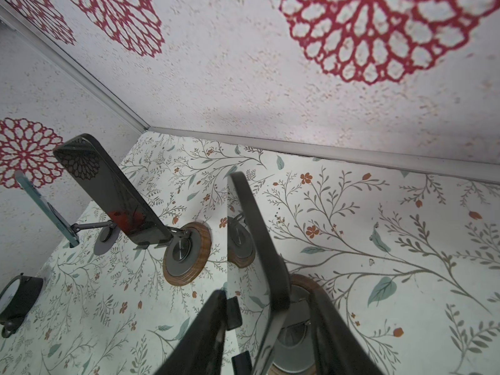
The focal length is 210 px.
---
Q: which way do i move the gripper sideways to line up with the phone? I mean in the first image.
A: Left
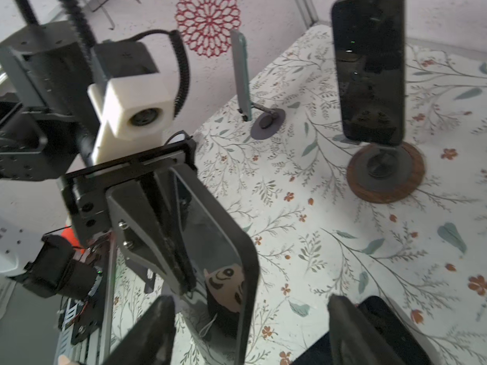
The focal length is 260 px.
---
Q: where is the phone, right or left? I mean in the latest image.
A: Right
